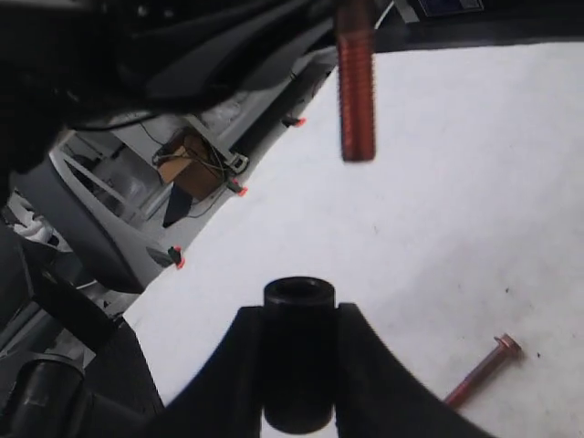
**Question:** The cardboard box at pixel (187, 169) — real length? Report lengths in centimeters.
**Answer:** 37 cm

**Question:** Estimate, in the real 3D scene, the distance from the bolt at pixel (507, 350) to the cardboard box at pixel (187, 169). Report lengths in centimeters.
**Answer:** 227 cm

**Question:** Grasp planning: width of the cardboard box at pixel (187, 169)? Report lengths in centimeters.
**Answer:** 26 cm

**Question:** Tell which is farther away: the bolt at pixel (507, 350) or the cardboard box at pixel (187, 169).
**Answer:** the cardboard box

